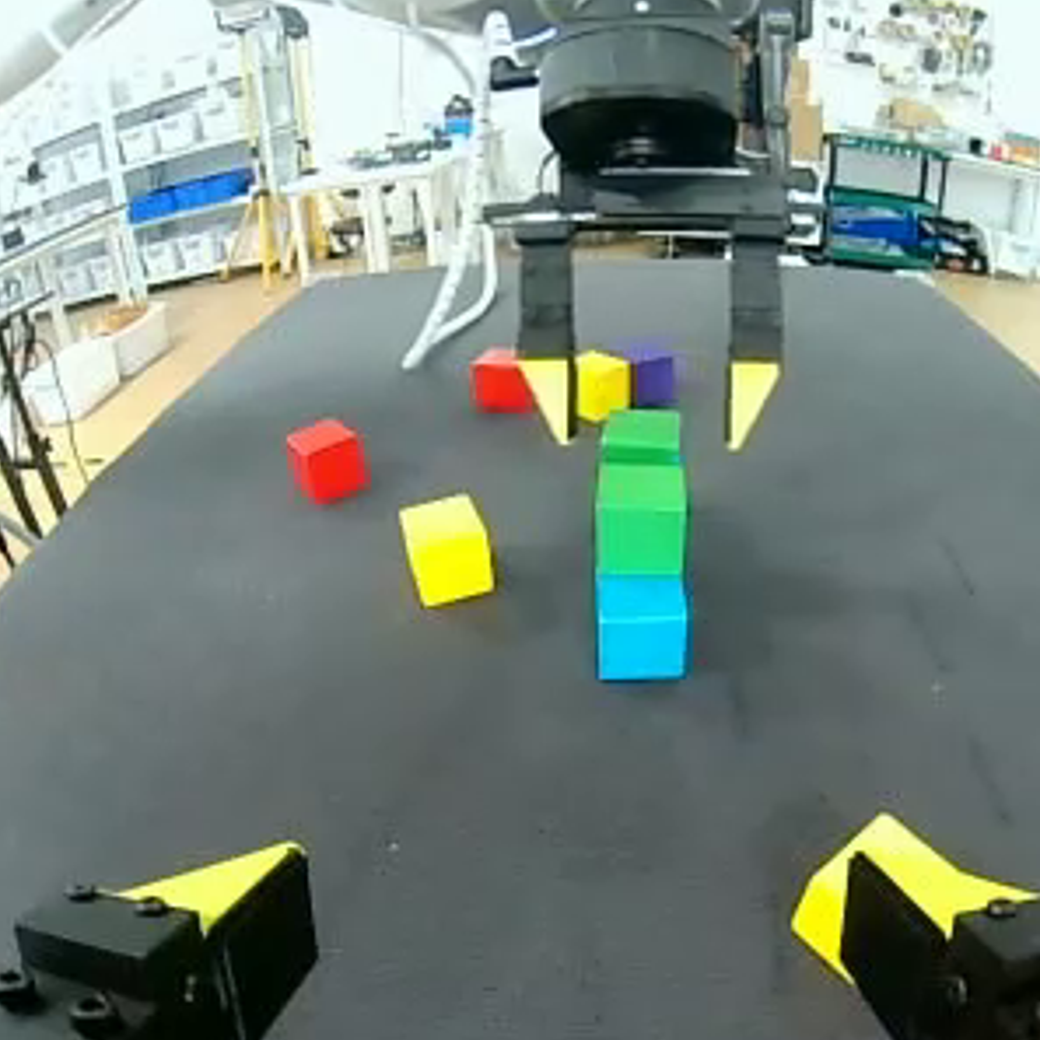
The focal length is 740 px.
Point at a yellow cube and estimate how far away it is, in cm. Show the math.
Location: (446, 537)
Edges: (437, 504), (460, 595)
Apparent span = √((460 - 437)² + (595 - 504)²) = 94 px
Physical span ≈ 3.8 cm
Depth = focal length · physical span / apparent span = 740 · 3.8 / 94 = 29.9 cm
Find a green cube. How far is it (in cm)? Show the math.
Location: (639, 498)
Edges: (640, 463), (640, 576)
Apparent span = 576 - 463 = 113 px
Physical span ≈ 4.0 cm
Depth = focal length · physical span / apparent span = 740 · 4.0 / 113 = 26.2 cm
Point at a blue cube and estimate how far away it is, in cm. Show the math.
Location: (639, 607)
Edges: (642, 579), (642, 677)
Apparent span = 677 - 579 = 98 px
Physical span ≈ 3.4 cm
Depth = focal length · physical span / apparent span = 740 · 3.4 / 98 = 25.7 cm
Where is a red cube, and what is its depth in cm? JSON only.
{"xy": [327, 449], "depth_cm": 34.9}
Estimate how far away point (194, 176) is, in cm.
356.9
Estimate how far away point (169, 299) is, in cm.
378.7
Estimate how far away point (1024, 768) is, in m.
0.224
